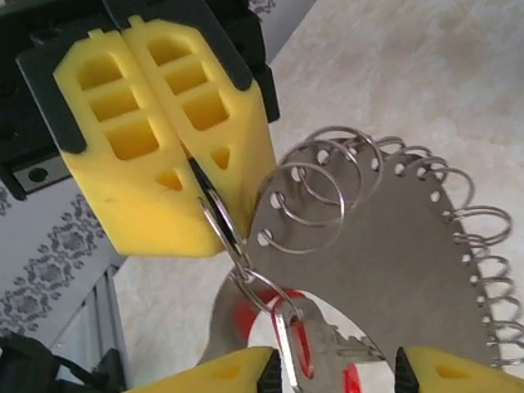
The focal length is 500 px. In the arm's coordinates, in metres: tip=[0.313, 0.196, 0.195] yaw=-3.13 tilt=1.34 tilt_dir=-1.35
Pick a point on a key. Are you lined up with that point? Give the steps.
Key: pixel (325, 360)
Going straight down, the gripper lands: below the image
Error right in the image ≈ -0.023 m
Error up in the image ≈ 0.018 m
Image right, in the arm's axes = (cos(yaw), sin(yaw)) = (cos(-3.13), sin(-3.13)) = (-1.000, -0.012)
Image up, in the arm's axes = (-sin(yaw), cos(yaw)) = (0.012, -1.000)
Move = error right * image right + error up * image up = -0.023 * (-1.000, -0.012) + 0.018 * (0.012, -1.000) = (0.023, -0.018) m
Goal = tip + move = (0.313, 0.196) + (0.023, -0.018) = (0.336, 0.178) m
Distance to move = sqrt(0.023^2 + (-0.018)^2) = 0.029 m
Lined up (within 0.02 m)? 0.029 >= 0.02, so no
